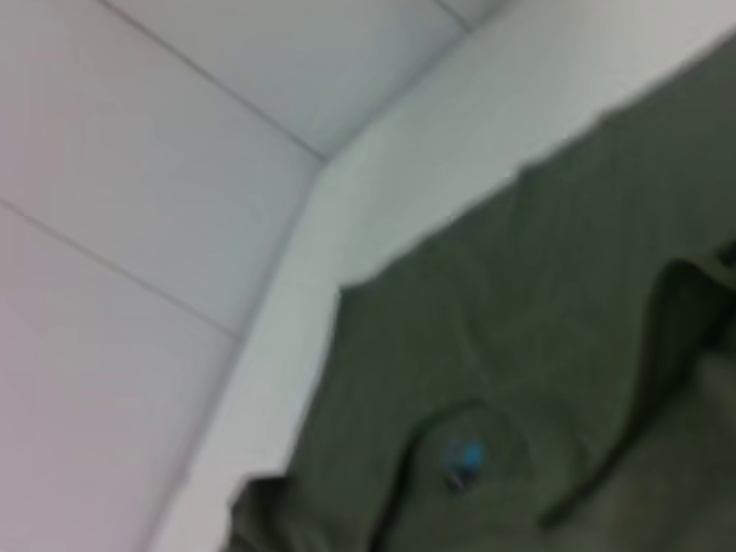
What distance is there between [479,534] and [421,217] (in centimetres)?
41.3

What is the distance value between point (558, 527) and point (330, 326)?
463 millimetres

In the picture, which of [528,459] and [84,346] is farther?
[84,346]

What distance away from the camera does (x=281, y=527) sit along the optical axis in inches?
24.44

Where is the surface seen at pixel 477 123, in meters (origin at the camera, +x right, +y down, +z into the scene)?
(0.119, -0.166, 0.798)

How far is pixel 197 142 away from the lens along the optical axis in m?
1.147

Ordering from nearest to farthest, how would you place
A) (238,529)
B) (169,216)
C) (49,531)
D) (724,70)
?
(724,70) < (238,529) < (49,531) < (169,216)

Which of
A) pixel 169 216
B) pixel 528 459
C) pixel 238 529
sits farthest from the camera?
pixel 169 216

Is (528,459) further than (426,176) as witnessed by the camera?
No

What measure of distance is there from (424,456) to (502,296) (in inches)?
5.12

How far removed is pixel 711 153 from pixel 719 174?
23 millimetres

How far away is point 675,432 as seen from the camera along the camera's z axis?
0.342 m

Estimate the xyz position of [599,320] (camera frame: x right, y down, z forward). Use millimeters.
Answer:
(137, 27, 435)

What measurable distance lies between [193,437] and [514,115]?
58.3 cm

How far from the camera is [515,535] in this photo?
39.1 cm

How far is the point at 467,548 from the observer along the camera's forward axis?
417mm

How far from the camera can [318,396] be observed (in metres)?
0.719

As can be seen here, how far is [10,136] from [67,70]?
0.467ft

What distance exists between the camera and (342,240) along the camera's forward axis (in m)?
0.952

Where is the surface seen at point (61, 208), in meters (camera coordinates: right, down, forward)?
(-0.408, -0.090, 0.993)

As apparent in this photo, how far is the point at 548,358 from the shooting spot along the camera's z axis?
0.454m

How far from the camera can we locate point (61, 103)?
1.049m

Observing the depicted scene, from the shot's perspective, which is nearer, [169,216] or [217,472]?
[217,472]
